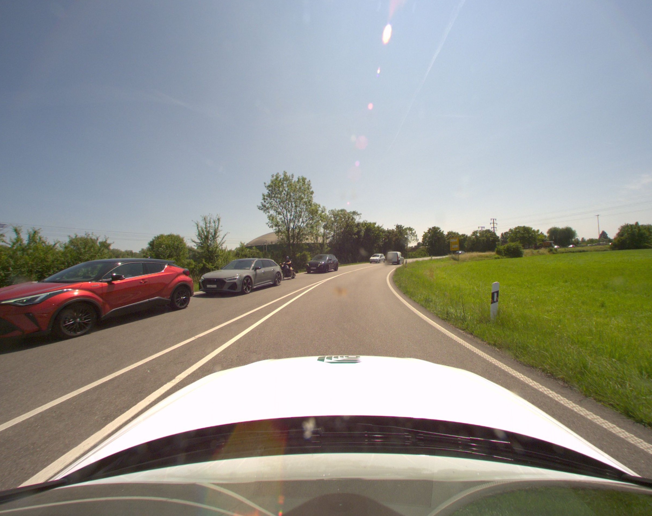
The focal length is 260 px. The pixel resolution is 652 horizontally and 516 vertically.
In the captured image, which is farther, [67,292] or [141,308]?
[141,308]

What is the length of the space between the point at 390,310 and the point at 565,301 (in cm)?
767

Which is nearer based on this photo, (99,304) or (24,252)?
(99,304)

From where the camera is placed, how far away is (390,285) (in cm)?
1272

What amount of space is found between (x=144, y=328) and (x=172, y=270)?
90.2 inches

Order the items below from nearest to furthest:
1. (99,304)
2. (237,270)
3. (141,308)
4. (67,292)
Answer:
1. (67,292)
2. (99,304)
3. (141,308)
4. (237,270)

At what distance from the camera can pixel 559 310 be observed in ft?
26.2

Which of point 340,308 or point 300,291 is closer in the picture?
point 340,308

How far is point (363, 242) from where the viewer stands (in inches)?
1870

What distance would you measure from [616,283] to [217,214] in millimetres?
23105

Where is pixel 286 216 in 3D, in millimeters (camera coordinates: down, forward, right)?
(-4443, 28701, -4273)

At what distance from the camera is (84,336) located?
5356 mm

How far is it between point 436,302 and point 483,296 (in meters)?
4.01

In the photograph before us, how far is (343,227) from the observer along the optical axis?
136 feet

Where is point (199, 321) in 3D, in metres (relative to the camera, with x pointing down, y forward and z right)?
(1.50, 6.41, -3.01)

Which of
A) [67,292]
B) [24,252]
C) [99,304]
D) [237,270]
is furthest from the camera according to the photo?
[24,252]

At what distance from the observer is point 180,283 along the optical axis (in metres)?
7.98

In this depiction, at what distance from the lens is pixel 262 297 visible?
32.4ft

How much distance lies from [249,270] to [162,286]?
4331mm

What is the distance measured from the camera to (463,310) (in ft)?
19.2

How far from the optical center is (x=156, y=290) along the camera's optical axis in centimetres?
714

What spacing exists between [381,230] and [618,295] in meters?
39.9

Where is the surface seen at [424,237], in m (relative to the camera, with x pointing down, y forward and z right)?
(-6.13, 78.20, 30.05)
